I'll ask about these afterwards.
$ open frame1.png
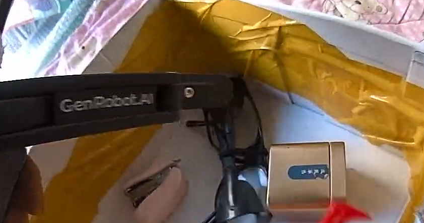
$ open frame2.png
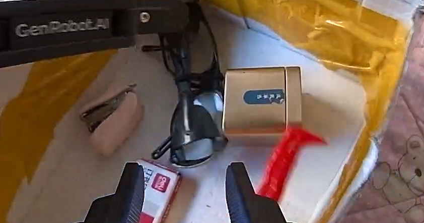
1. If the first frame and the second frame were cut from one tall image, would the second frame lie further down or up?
down
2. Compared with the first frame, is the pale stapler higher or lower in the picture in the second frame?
higher
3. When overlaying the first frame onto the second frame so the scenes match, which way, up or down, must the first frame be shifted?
up
